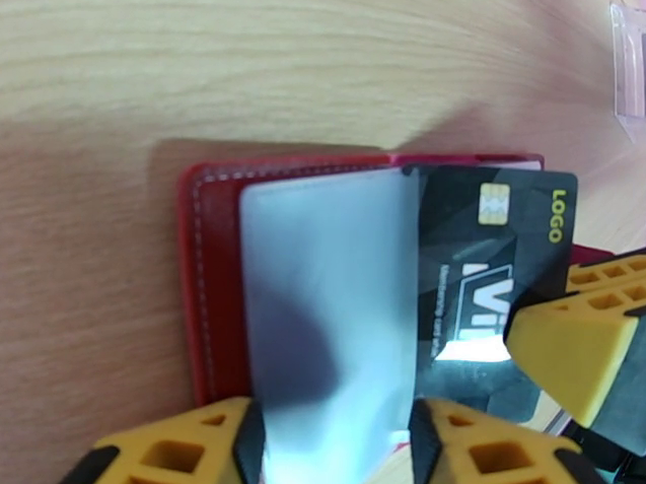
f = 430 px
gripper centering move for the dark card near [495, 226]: right: 1.8 in / up: 1.1 in
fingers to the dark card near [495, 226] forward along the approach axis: 1.5 in
